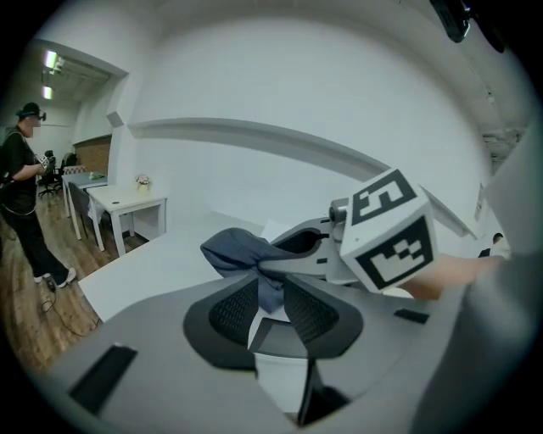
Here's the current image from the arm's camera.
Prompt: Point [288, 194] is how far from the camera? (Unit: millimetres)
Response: 961 millimetres

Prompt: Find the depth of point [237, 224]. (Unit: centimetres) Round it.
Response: 95 centimetres

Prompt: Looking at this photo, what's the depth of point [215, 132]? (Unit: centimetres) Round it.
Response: 90 centimetres

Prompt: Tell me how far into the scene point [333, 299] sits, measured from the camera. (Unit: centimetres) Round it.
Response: 6 centimetres

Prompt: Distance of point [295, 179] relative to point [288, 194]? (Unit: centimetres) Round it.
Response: 13 centimetres

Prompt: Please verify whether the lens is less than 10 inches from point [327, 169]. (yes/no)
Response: No

